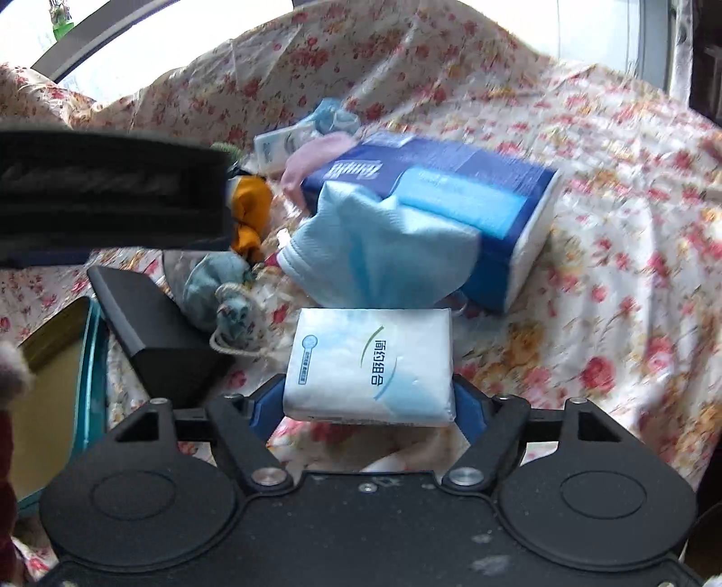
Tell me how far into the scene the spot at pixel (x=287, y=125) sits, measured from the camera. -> approximately 17.2 inches
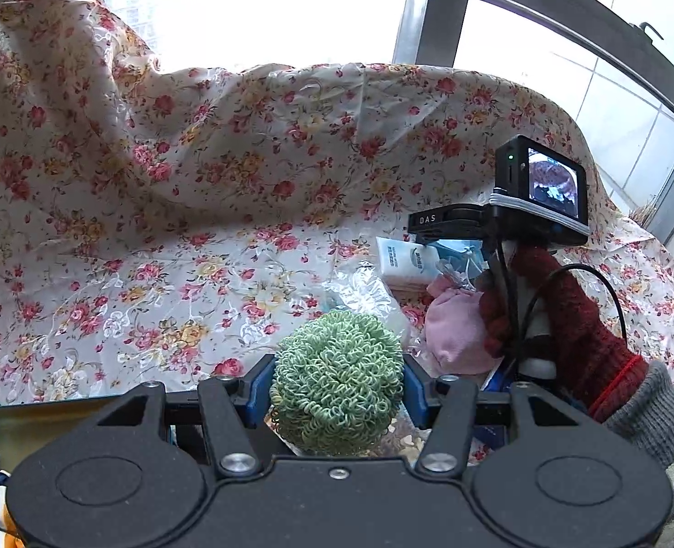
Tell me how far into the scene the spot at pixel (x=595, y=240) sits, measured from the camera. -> approximately 18.3 inches
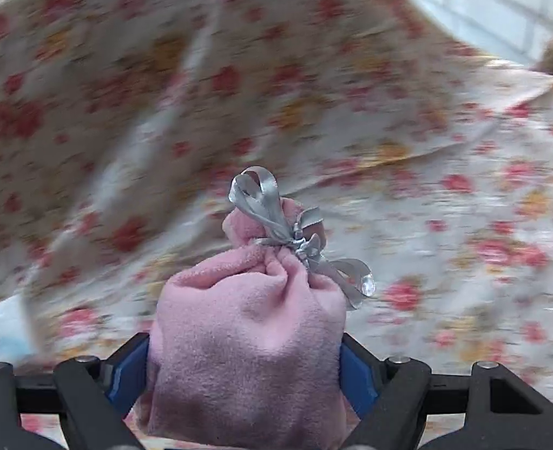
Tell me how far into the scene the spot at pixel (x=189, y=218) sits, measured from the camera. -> approximately 11.1 inches
